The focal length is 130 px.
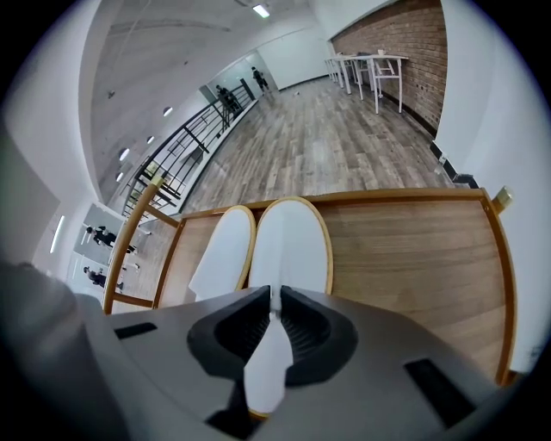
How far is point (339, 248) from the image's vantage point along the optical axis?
140 millimetres

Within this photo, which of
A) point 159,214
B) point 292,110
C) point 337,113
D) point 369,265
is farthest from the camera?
point 292,110

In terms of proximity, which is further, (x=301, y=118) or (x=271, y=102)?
(x=271, y=102)

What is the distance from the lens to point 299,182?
1.137 m

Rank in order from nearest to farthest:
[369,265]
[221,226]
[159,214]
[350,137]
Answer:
1. [369,265]
2. [221,226]
3. [159,214]
4. [350,137]

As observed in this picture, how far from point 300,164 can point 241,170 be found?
903 mm

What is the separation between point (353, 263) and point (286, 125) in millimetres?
2449

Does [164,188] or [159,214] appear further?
[164,188]

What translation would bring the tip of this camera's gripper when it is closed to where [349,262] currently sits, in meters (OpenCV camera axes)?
(0.091, -0.011, 0.022)

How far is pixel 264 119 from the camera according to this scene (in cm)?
254.9

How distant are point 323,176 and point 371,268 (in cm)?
109.0

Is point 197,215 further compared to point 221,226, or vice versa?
point 197,215

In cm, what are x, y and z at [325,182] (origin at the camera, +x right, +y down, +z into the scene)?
(43.0, -34.7, 100.5)

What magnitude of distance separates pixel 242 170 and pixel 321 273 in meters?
1.863

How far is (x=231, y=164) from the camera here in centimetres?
200.1

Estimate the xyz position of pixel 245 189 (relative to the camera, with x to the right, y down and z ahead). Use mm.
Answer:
(-318, -394, 1450)

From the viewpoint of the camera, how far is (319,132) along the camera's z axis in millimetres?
1387

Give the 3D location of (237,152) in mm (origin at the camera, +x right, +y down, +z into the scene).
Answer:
(-663, -1302, 2162)

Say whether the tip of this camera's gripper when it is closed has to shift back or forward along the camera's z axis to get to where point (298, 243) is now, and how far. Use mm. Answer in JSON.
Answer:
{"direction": "forward", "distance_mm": 31}

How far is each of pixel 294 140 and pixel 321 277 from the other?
1.818m

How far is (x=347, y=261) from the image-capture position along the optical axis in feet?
0.427

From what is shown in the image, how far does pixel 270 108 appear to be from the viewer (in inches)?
113.56

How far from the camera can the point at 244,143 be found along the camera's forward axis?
7.401 ft

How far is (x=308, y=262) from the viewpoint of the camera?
0.419 ft

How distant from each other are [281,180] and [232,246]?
1169mm

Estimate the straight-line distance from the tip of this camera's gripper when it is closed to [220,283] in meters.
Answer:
0.086

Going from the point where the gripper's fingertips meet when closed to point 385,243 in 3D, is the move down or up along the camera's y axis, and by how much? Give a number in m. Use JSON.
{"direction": "up", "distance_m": 0.032}
